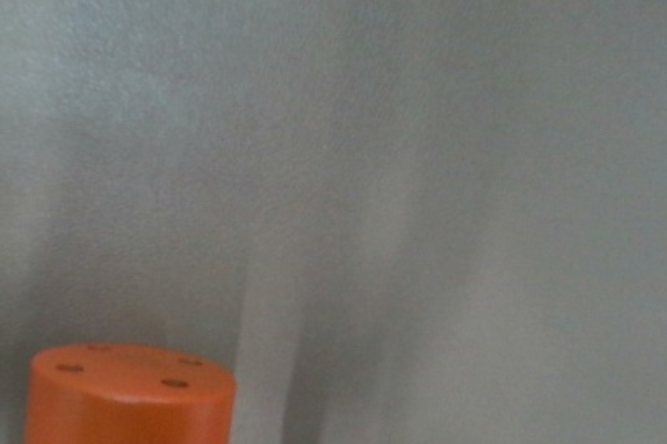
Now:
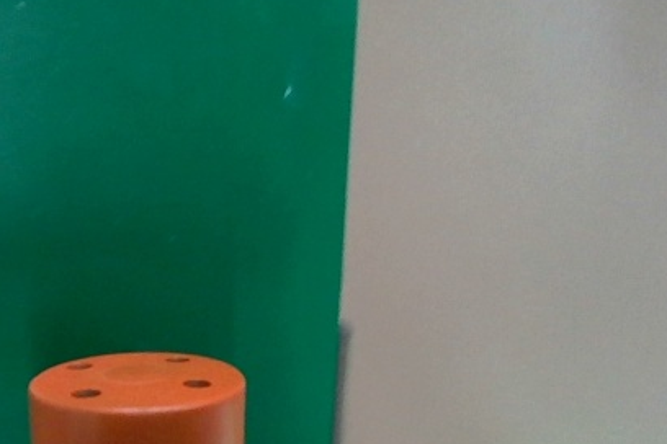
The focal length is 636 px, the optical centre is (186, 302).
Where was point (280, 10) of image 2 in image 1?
out of view
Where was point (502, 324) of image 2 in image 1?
out of view
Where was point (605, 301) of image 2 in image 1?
out of view
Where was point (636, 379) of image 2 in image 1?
out of view
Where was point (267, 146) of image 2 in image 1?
out of view
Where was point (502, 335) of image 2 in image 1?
out of view
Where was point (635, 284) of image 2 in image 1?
out of view
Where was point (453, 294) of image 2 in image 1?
out of view
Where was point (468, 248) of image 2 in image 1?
out of view
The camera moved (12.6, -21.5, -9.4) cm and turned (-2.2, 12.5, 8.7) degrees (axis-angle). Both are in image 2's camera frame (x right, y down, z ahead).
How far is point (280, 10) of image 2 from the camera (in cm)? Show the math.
Match in image 1: out of view, so can't triangulate
Depth ≈ 18.6 cm
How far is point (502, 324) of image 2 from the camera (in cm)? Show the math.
Match in image 1: out of view, so can't triangulate
Depth ≈ 32.9 cm
